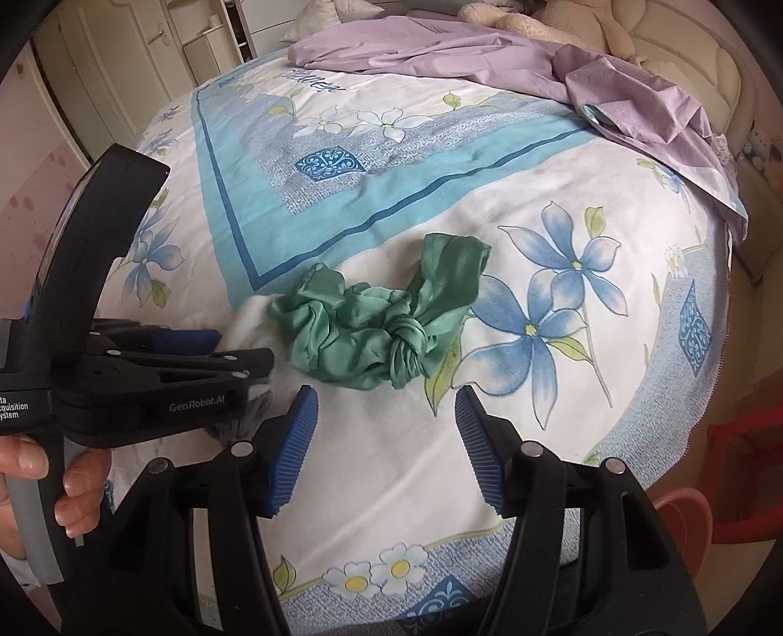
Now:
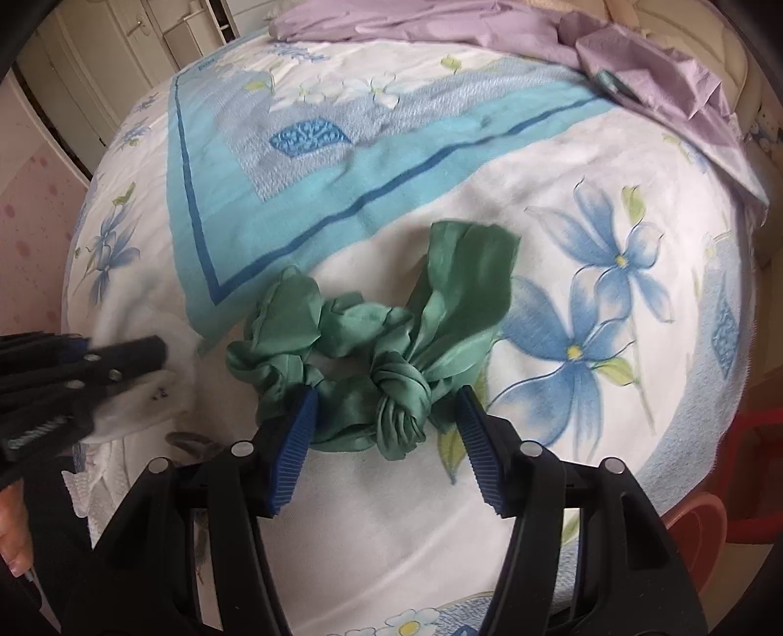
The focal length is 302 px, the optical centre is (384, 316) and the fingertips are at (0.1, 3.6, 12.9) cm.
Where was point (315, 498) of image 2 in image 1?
[329, 429]
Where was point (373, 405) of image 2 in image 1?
[387, 348]
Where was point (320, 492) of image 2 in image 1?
[333, 424]
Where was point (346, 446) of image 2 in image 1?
[358, 383]
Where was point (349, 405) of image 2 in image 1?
[370, 349]
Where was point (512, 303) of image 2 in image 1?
[480, 292]
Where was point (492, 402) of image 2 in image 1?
[464, 358]
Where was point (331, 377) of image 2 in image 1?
[353, 333]
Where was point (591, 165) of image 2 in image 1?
[561, 190]
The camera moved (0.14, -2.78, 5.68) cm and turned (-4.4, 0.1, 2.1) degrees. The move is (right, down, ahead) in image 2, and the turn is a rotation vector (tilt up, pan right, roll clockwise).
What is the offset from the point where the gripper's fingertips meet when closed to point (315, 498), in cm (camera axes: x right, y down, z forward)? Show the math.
Same point in image 1: (329, 429)
Lens distortion: too large to triangulate
Depth ≈ 11.5 cm
Right of the camera ≈ -3.1 cm
Down from the camera ≈ 8.2 cm
From the fingertips = (right, down, depth) - fingertips = (-3.1, 8.2, 11.5) - (0.1, 3.6, 12.9) = (-3.2, 4.6, -1.4) cm
If I closed now, would that point be between the fingertips? no
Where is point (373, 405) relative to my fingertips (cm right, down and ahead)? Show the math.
Same point in image 1: (387, 348)
Lens distortion: small
Without the rotation = (387, 348) rotated by (4.4, -0.1, -2.1) degrees = (387, 325)
Disparity in y = 325 - 405 = -80 px
Pixels from centre = 325 - 316 = 9 px
Depth = (focal length * move down - pixels from centre * move ahead) / disparity = (302 * (-2.78) - 9 * 5.68) / (-80) = (-839.56 - 51.12) / (-80) = -890.68 / (-80) = 11.1 cm
Right of the camera = (x - centre x) * depth / focal length = (373 - 384) * 11.1 / 302 = -0.4 cm
Down from the camera = (y - centre y) * depth / focal length = (405 - 316) * 11.1 / 302 = 3.3 cm
From the fingertips = (right, down, depth) - fingertips = (-0.4, 3.3, 11.1) - (0.1, 3.6, 12.9) = (-0.5, -0.3, -1.8) cm
If I closed now, would that point be between the fingertips? yes
